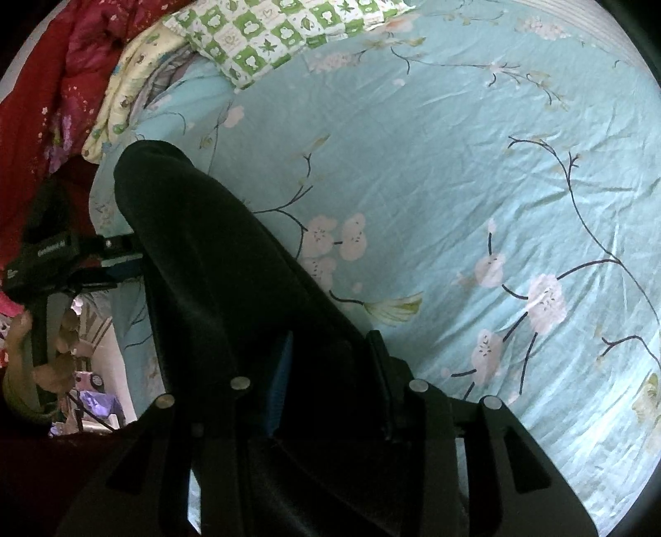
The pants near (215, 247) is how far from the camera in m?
0.129 m
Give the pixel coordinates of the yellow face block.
I can't see the yellow face block here.
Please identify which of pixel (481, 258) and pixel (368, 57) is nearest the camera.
Pixel (481, 258)
